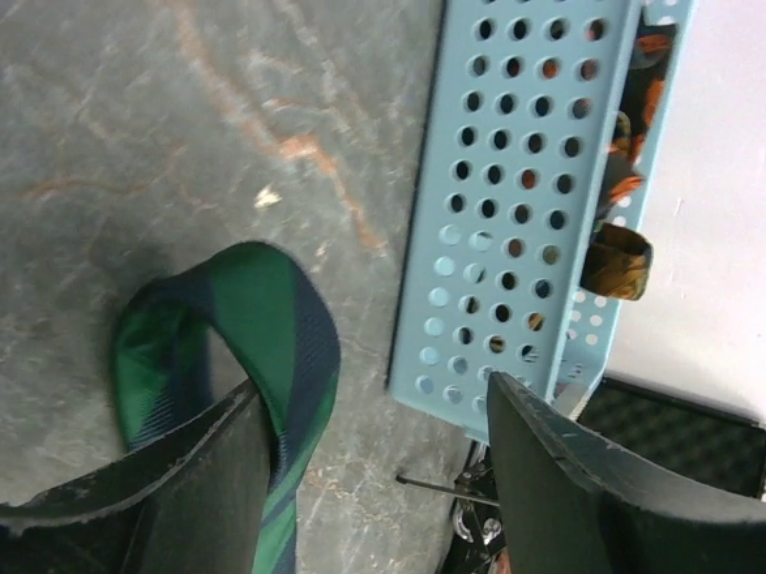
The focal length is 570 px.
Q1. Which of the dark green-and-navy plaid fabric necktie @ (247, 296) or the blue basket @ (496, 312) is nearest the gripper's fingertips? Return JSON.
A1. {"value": "dark green-and-navy plaid fabric necktie"}

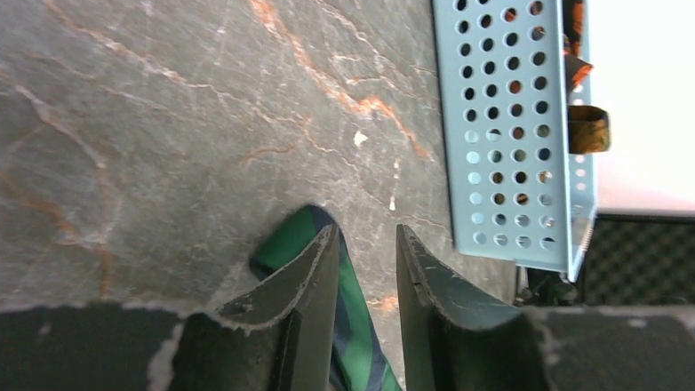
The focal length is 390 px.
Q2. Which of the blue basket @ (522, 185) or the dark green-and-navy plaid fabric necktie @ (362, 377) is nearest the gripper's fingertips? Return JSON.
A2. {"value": "dark green-and-navy plaid fabric necktie"}

